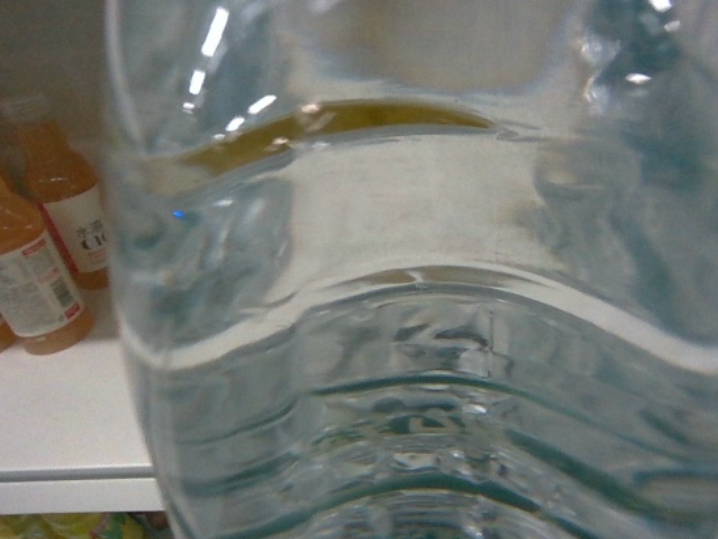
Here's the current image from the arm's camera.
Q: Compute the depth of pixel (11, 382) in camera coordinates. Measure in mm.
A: 455 mm from the camera.
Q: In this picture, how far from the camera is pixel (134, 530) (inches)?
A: 22.1 in from the camera.
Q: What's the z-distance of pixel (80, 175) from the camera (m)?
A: Its depth is about 0.497 m.
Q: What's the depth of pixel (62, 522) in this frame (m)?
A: Estimated at 0.530 m.
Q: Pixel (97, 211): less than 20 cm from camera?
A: No
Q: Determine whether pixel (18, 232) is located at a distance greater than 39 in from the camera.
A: No
